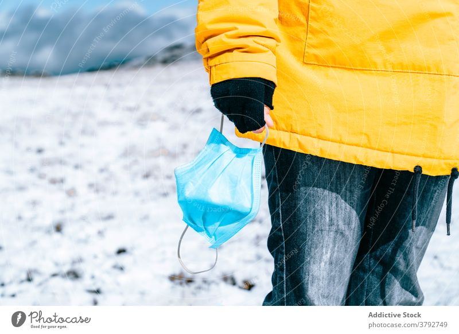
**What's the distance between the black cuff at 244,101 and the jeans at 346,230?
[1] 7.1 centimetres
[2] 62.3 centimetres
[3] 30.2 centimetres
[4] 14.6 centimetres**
3

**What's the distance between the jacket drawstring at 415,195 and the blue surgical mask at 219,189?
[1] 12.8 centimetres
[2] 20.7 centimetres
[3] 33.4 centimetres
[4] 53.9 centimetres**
3

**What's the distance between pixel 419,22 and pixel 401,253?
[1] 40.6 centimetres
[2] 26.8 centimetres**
1

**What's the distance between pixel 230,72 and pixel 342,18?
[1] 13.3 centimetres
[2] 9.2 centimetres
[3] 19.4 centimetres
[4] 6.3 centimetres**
3

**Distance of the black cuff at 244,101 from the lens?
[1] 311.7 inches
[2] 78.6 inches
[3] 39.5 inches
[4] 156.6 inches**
3

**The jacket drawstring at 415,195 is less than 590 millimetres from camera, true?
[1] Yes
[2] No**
2

